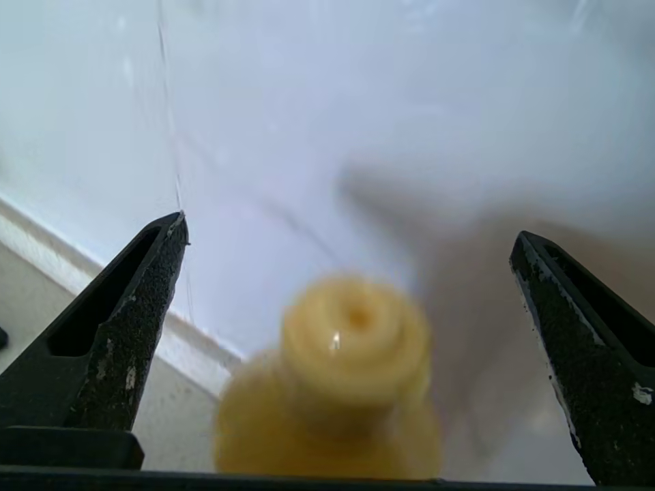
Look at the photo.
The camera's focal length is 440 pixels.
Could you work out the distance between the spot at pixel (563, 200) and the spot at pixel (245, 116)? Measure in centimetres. About 12.1 cm
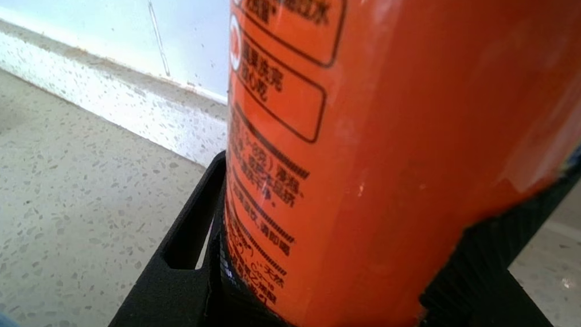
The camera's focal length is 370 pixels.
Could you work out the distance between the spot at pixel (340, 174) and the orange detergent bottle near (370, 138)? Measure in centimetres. About 0.7 cm
